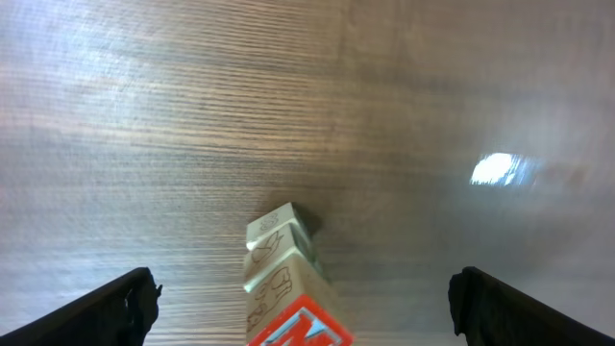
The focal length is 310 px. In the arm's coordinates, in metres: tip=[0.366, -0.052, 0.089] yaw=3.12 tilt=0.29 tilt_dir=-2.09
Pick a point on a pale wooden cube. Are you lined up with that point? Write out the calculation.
Pale wooden cube: at (282, 216)
Going straight down, the gripper lands at: (283, 194)
Error right in the picture ≈ -0.002 m
Error up in the picture ≈ -0.007 m
Picture right, in the arm's axes = (cos(yaw), sin(yaw)) = (cos(3.12), sin(3.12)) = (-1.000, 0.022)
Picture up, in the arm's axes = (-sin(yaw), cos(yaw)) = (-0.022, -1.000)
Move = error right · picture right + error up · picture up = -0.002 · (-1.000, 0.022) + (-0.007) · (-0.022, -1.000) = (0.002, 0.007) m
New position = tip + move = (0.366, -0.052) + (0.002, 0.007) = (0.368, -0.045) m
Distance to move = √(0.002² + 0.007²) = 0.007 m
Lined up (within 0.02 m)? 0.007 < 0.02, so yes
